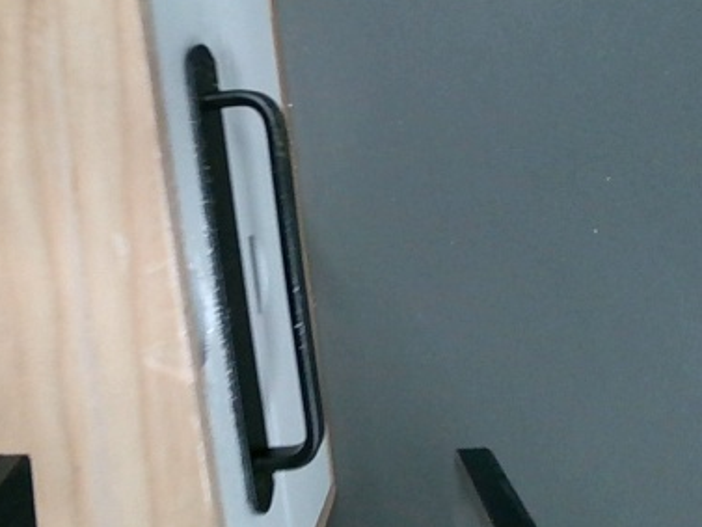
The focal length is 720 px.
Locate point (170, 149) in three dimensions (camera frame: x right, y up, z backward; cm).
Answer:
(-6.5, 4.1, -25.5)

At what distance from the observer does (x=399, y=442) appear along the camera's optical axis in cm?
47.9

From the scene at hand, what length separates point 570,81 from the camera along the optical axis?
16.72 inches

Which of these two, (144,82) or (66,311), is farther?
(66,311)

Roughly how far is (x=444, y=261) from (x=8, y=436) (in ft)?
0.886

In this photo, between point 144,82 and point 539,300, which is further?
point 539,300

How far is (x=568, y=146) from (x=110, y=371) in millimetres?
295

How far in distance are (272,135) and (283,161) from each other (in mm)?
12

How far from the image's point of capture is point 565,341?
0.453 m

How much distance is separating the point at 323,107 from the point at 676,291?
0.777ft

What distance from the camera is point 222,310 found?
29.3 centimetres

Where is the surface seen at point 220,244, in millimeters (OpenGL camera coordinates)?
(-53, 8, -291)

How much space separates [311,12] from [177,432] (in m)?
0.281

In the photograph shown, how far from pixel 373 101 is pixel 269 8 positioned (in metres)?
0.085

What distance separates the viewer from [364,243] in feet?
1.506

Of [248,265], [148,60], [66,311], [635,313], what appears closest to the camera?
[148,60]

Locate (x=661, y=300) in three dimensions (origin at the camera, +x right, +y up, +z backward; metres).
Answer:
(0.182, -0.021, -0.441)

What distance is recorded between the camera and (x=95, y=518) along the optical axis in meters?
0.277

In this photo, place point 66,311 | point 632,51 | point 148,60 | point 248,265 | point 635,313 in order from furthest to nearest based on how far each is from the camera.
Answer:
point 635,313
point 632,51
point 248,265
point 66,311
point 148,60

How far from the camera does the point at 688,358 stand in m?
0.445

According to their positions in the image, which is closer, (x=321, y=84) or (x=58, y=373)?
(x=58, y=373)

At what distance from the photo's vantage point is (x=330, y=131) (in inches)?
17.68

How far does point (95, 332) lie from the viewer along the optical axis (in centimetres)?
26.3
